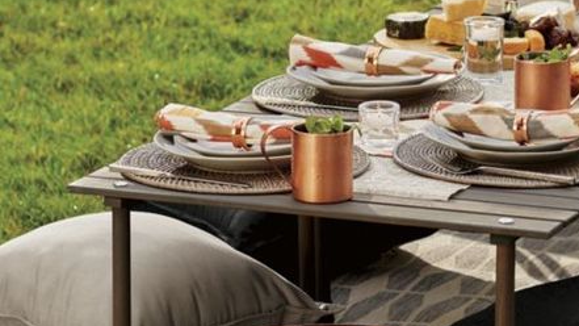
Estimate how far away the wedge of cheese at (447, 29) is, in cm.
435.2
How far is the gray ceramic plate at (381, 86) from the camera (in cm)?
392.0
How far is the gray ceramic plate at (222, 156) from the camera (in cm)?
349.2
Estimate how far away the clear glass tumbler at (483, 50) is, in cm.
408.6
